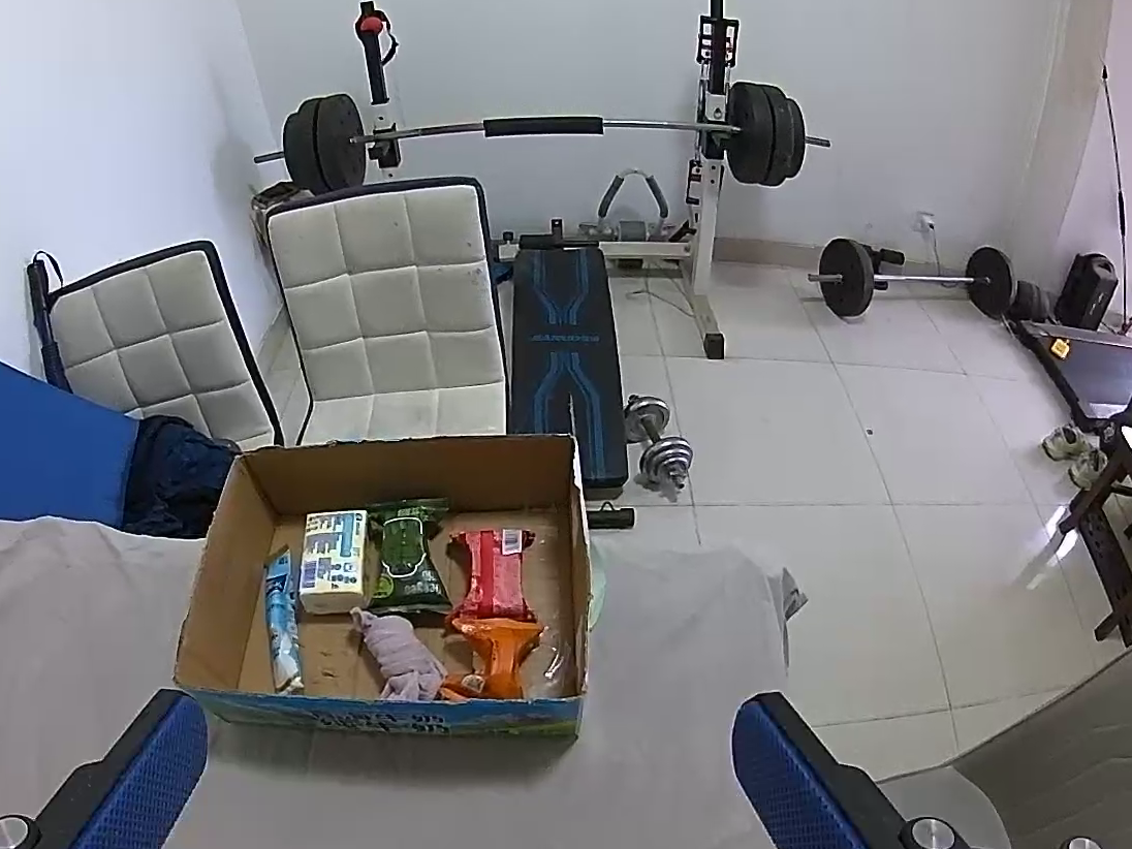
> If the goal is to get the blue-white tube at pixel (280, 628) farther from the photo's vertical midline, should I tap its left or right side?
Right.
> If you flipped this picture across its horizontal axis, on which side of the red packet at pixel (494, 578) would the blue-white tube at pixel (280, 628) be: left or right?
Left.
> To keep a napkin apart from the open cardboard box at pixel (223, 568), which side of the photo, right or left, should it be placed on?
Right.
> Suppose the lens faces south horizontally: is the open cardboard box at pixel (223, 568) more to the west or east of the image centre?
East.
